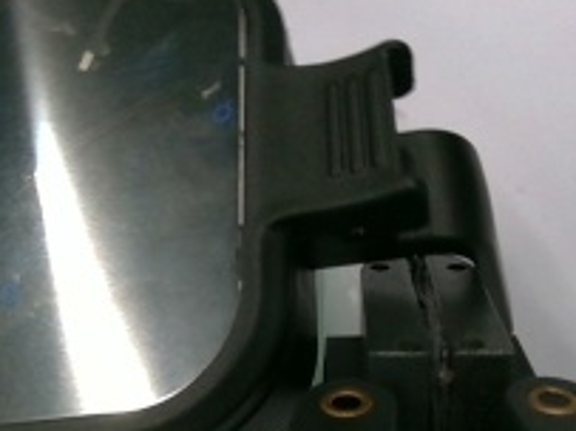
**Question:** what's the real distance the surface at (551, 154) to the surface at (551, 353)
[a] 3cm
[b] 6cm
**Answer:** b

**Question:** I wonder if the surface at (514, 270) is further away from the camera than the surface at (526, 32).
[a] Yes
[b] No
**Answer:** b

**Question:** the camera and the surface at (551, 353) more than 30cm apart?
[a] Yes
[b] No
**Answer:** b

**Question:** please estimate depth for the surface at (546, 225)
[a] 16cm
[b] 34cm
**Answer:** a

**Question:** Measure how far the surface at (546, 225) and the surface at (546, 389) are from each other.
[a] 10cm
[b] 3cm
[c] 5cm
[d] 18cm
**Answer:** a

